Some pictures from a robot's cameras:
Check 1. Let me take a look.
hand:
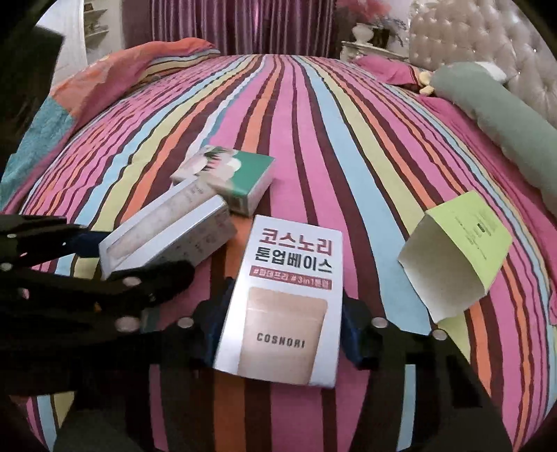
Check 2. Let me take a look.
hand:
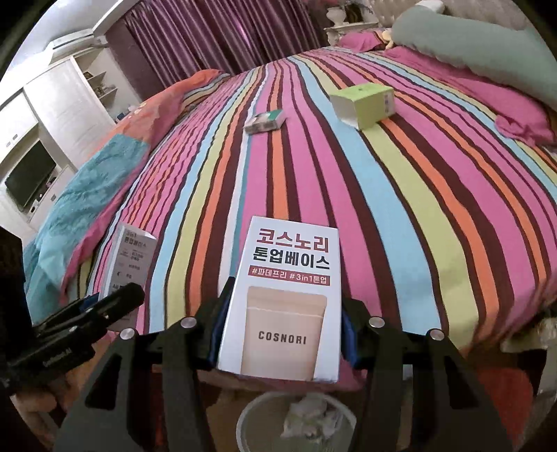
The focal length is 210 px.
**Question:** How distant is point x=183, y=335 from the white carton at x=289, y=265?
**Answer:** They're about 54 mm apart.

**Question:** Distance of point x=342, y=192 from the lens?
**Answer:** 212 mm or so.

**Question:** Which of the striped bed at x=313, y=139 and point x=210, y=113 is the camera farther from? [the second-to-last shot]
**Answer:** Point x=210, y=113 is further away.

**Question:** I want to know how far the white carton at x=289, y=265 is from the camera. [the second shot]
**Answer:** 94 mm, roughly.

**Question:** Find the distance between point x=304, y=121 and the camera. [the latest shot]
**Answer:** Around 336 mm.

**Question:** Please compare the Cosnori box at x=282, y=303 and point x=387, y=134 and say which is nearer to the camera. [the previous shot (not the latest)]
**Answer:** The Cosnori box at x=282, y=303, it seems.

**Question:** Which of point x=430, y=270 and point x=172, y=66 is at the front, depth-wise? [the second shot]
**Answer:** It's point x=430, y=270.

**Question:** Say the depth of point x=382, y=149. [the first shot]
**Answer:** The camera is 227 mm from point x=382, y=149.

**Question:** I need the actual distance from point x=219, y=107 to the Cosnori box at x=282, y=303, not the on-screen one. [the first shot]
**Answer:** Estimated: 315 mm.

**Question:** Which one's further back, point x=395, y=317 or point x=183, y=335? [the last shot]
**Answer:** Point x=395, y=317 sits farther back.

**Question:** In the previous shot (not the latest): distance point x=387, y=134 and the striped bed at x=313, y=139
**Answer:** Close to 125 mm.

